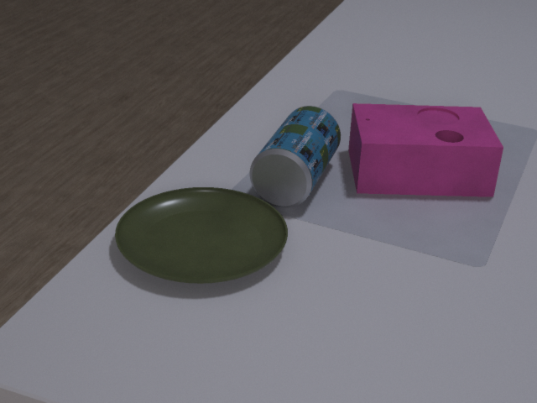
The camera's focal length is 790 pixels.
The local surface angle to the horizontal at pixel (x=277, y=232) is 29°.
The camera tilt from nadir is 60°.
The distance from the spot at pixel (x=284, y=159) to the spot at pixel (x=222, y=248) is 110 mm.
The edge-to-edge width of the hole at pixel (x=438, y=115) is 46 mm.
